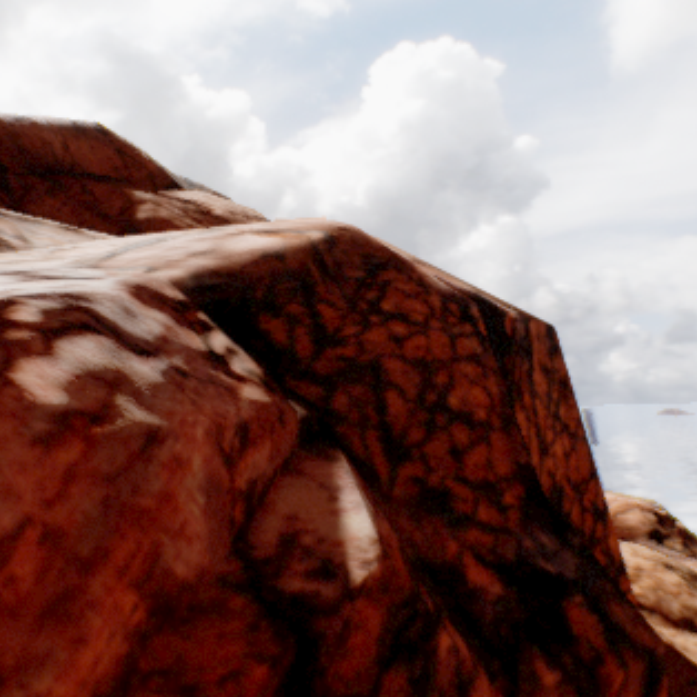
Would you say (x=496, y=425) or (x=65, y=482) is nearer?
(x=65, y=482)

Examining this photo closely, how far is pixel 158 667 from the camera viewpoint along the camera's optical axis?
3931mm

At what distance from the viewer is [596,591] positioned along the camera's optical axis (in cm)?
693

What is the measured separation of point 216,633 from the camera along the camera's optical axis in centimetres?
417

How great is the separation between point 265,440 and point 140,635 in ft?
5.90

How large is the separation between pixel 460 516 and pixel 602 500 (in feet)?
18.7

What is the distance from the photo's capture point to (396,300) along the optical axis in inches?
315

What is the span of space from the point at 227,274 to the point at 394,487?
274cm

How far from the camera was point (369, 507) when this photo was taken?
5520 mm

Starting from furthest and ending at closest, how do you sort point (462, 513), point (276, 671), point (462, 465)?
point (462, 465) → point (462, 513) → point (276, 671)

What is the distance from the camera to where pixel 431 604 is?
5.30 meters

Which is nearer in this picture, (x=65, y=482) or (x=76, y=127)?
(x=65, y=482)

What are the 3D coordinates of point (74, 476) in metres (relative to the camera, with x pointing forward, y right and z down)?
(3.46, -1.36, 0.62)

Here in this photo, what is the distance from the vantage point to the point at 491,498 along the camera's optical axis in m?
6.87

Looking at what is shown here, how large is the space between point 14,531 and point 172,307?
3.37 m

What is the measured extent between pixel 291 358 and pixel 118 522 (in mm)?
3228

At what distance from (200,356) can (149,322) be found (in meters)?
0.48

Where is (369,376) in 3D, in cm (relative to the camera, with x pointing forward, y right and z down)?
(700, 18, 24)

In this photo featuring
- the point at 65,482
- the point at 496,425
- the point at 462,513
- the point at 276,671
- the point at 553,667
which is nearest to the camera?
the point at 65,482

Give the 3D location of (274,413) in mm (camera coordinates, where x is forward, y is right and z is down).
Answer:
(5566, -598, 486)

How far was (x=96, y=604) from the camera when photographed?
355 centimetres

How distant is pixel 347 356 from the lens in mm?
7083

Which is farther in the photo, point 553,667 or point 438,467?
point 438,467
